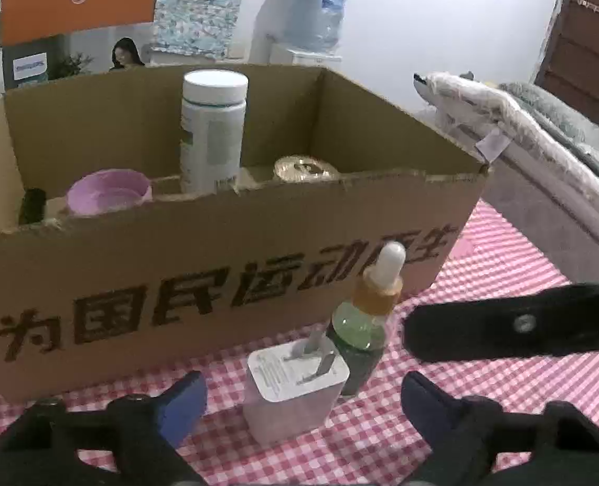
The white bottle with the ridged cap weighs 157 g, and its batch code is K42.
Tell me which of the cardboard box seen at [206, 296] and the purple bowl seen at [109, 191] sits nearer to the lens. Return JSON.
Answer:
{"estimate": "cardboard box"}
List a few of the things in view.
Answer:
box, charger, dropper bottle, white bottle, tablecloth
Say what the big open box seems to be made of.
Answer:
cardboard
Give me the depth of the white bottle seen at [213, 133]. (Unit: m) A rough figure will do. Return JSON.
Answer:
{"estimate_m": 0.29}
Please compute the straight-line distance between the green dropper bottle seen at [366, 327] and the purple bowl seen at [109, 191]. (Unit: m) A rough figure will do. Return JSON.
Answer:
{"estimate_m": 0.25}
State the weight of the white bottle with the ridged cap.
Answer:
157 g
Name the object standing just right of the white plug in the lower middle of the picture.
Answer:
a dropper bottle
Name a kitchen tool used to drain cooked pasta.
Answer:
a colander
